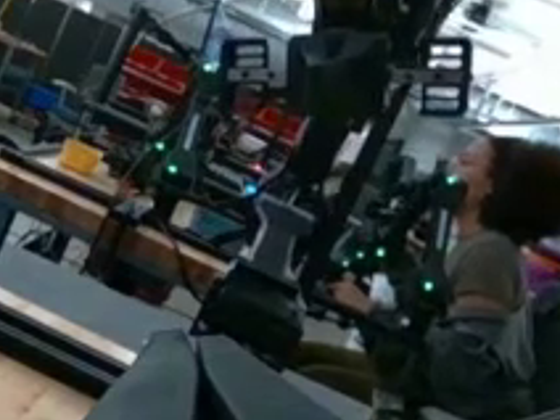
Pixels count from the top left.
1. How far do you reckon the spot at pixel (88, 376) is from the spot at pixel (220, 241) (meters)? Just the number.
1.305
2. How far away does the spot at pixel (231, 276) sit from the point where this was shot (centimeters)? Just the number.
74.9
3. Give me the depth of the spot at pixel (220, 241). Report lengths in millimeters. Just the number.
2044
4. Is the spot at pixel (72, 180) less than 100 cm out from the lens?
No.
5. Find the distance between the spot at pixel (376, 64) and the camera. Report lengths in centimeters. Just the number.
63.0
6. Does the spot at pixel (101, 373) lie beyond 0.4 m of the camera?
Yes.
